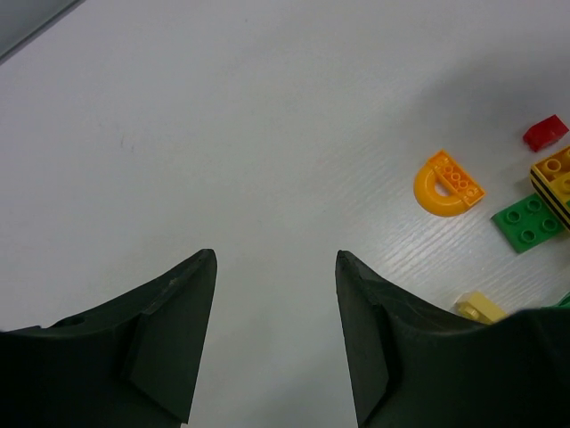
[request] Does the straight-line distance between the gripper's fingertips and the small green brick at (527,223) exceed 40 centimeters? Yes or no?
[reply] no
[request] Looking at this photo, which direction (right or left) should the gripper shift to line up with the small red cube at (543,134)?
[reply] right
[request] The small red cube at (543,134) won't move. To reach it, does the small green brick at (527,223) go up or down in the image?
[reply] up
[request] Would the gripper fingertips overshoot the small red cube at (543,134) given a forward move of 30 centimeters? Yes or no?
[reply] yes
